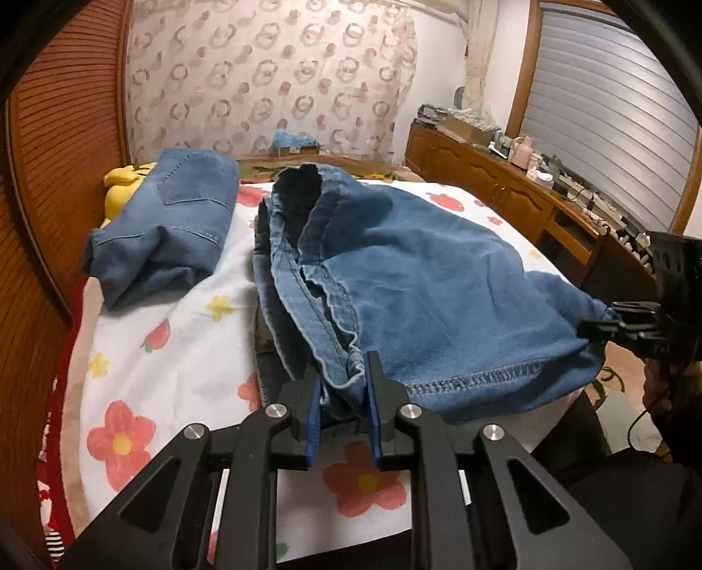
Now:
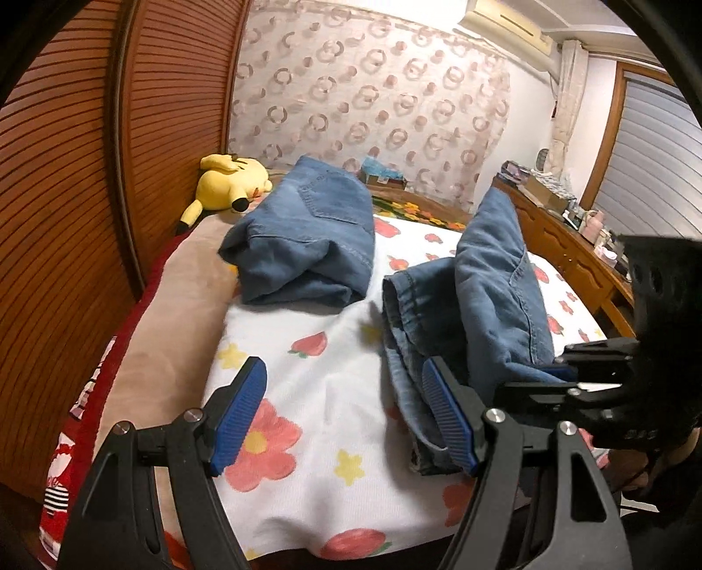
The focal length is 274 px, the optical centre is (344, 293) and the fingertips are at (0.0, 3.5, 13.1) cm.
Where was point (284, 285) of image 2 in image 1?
[131, 283]
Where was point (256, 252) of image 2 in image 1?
[100, 260]
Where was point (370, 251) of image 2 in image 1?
[219, 223]
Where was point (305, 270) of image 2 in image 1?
[145, 263]
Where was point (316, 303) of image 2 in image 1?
[167, 292]
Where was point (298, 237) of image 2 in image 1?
[134, 233]
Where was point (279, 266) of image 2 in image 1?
[120, 267]
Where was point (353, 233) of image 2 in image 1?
[199, 210]
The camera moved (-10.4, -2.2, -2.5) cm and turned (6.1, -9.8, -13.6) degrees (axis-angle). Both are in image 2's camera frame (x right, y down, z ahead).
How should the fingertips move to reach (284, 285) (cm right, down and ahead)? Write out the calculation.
Match in image 1: (131, 283)
Lens distortion: too large to triangulate
Depth ≈ 26.9 cm
Right of the camera = (x - centre x) * depth / focal length = (284 - 344) * 26.9 / 274 = -5.9 cm
Down from the camera = (y - centre y) * depth / focal length = (285 - 293) * 26.9 / 274 = -0.8 cm
Offset = (right, down, depth) - fingertips = (-5.9, -0.8, 26.9) - (0.0, 3.5, 13.1) = (-5.9, -4.3, 13.8) cm
Is that point where the fingertips would close? no
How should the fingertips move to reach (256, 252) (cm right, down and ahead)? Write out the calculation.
Match in image 1: (100, 260)
Lens distortion: too large to triangulate
Depth ≈ 24.7 cm
Right of the camera ≈ -8.3 cm
Down from the camera ≈ -3.9 cm
Offset = (right, down, depth) - fingertips = (-8.3, -3.9, 24.7) - (0.0, 3.5, 13.1) = (-8.3, -7.4, 11.6) cm
Is that point where the fingertips would close? no
